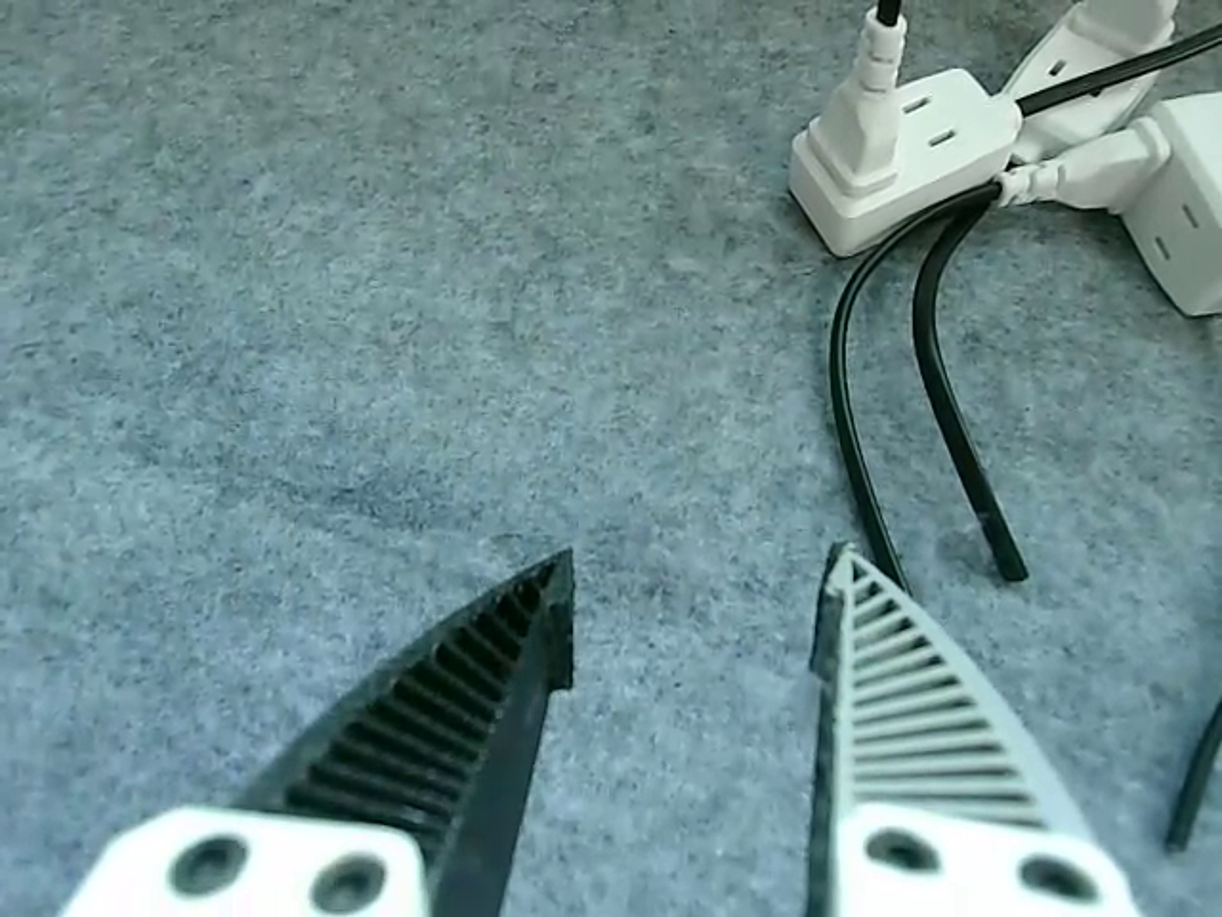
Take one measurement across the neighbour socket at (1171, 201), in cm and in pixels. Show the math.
Physical size ~ 4.8 cm
Opposite edges: (1171, 100), (1171, 300)
Apparent size = 300 - 100 = 200 px
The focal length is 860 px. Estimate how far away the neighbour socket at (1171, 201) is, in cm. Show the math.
Depth = focal length * physical size / apparent size = 860 * 4.8 / 200 = 20.6 cm
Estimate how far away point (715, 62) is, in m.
0.269
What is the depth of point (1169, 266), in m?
0.214
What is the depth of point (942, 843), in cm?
7.6
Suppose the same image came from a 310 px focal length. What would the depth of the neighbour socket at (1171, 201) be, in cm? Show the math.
Depth = focal length * physical size / apparent size = 310 * 4.8 / 200 = 7.4 cm
